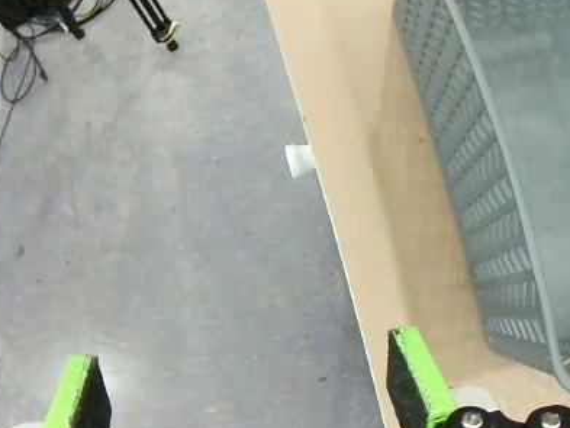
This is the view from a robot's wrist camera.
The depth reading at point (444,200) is 0.35 m.
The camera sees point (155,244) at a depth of 1.26 m.
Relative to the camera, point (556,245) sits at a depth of 0.34 m.
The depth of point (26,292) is 1.26 m.
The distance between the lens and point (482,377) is 0.33 m.
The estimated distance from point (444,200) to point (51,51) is 1.39 m.
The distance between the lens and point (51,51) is 1.39 m.
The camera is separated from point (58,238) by 1.28 m.
